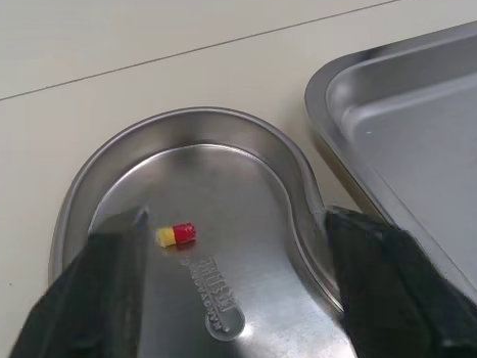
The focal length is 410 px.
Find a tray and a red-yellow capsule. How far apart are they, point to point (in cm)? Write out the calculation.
Tray: at (423, 117), depth ≈ 23.0 cm
Red-yellow capsule: at (178, 234), depth ≈ 17.8 cm
Offset across the image ≈ 14.9 cm
Depth offset = 23.0 − 17.8 = 5.2 cm
Distance = √(offset across the image² + depth offset²) = √(14.9² + 5.2²) = 15.8 cm
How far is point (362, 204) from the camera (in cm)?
17.9
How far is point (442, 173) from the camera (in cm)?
20.4
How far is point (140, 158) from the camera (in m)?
0.204
